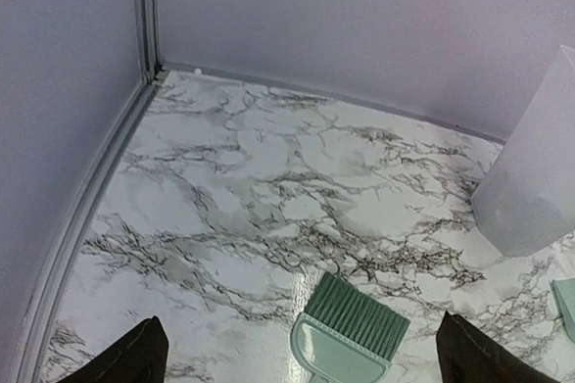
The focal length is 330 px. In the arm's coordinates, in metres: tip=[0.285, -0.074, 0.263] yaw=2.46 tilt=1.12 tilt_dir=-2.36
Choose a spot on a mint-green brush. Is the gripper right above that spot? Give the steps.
Mint-green brush: pixel (346, 336)
Where the gripper would land: (248, 376)
Gap right in the picture ≈ 0.107 m
Gap up in the picture ≈ 0.048 m
Picture right, in the arm's axes = (cos(yaw), sin(yaw)) = (cos(2.46), sin(2.46)) = (-0.777, 0.630)
Picture up, in the arm's axes = (-sin(yaw), cos(yaw)) = (-0.630, -0.777)
Move = gap right * picture right + gap up * picture up = 0.107 * (-0.777, 0.630) + 0.048 * (-0.630, -0.777) = (-0.113, 0.030) m
Goal = tip + move = (0.285, -0.074) + (-0.113, 0.030) = (0.172, -0.044) m
Distance to move = sqrt((-0.113)^2 + 0.030^2) = 0.117 m
Lined up (within 0.02 m)? 0.117 >= 0.02, so no
